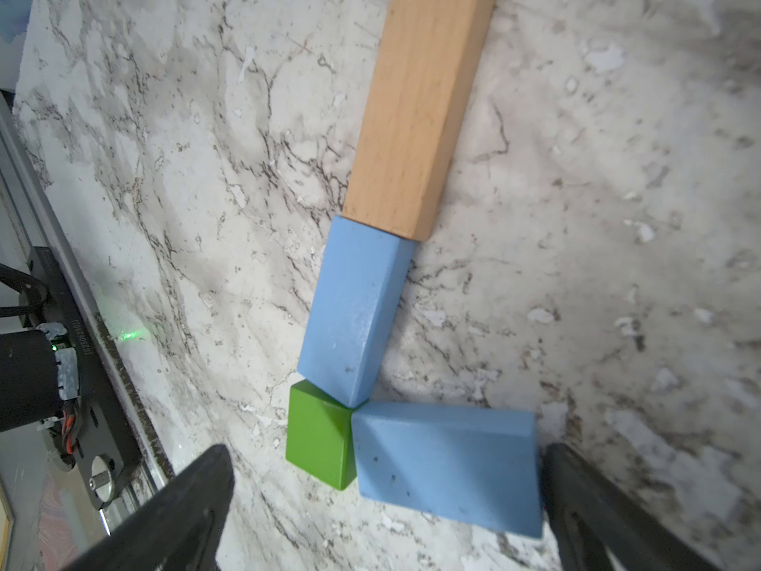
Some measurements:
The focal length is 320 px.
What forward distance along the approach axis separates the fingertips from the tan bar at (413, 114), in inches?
Approx. 1.9 inches
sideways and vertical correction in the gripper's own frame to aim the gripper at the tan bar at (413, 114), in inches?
0.4 inches to the right and 3.4 inches up
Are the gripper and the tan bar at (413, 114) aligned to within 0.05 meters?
Nope
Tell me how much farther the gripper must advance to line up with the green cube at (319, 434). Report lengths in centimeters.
Approx. 2.3 centimeters
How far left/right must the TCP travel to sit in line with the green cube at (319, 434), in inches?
0.9 inches to the left
